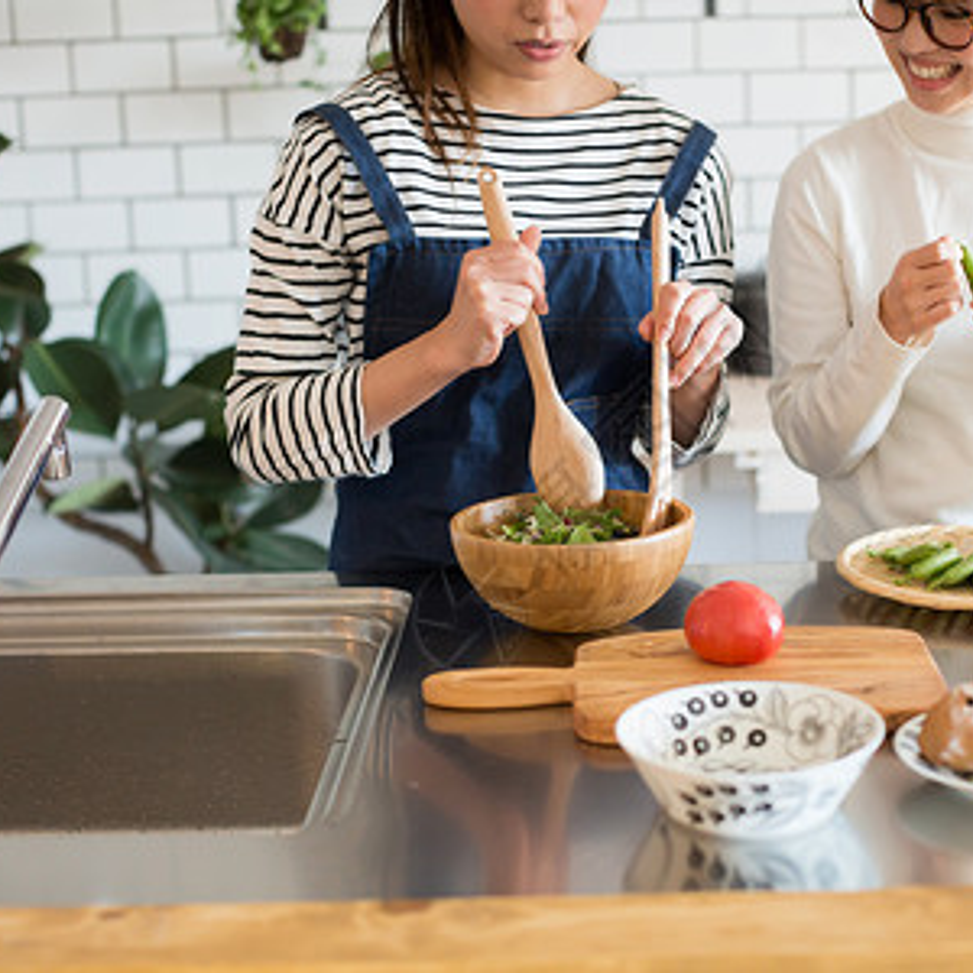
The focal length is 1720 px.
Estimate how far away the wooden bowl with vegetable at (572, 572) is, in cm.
156.2
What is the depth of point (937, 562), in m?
1.73
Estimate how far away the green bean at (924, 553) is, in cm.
176.7
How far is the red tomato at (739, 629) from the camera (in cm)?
147.9
